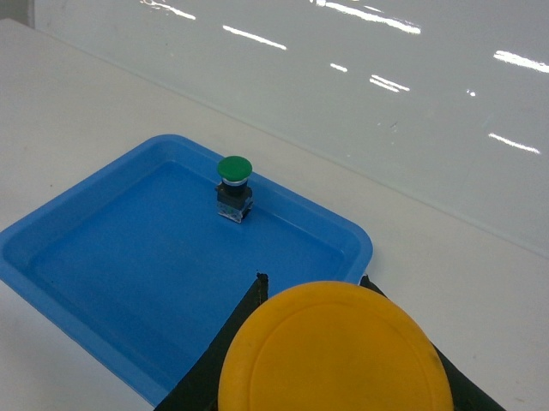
Need the farther of the green-capped button seen at <234, 183> and the surface at <264, 151> from the camera.

surface at <264, 151>

Estimate depth: the blue box seen at <111, 256>. Give it in centimetres. Leave out the unit.

37.2

distance from camera to the surface at <295, 312>? Give it in centimetres. Leave out the unit.

6.9

